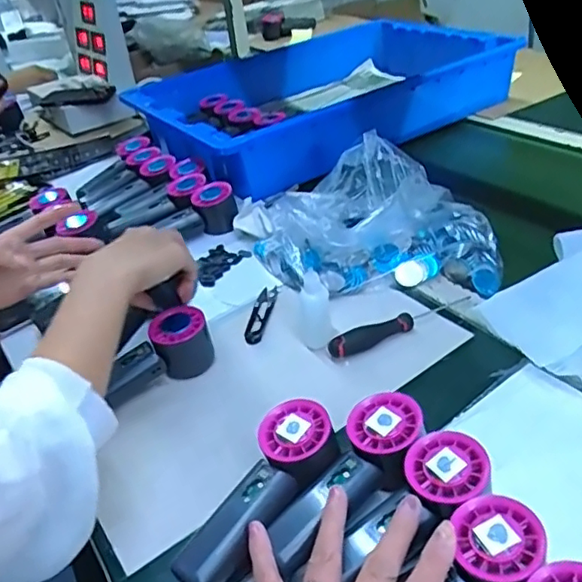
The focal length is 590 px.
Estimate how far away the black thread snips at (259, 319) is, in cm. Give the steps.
Edge pixels: (273, 287), (251, 345)
Actual span ≈ 6.9 cm
Span in the image = √((273 - 251)² + (345 - 287)²) = 62 px
Distance = focal length · actual span / span in the image = 590 · 6.9 / 62 = 65.7 cm
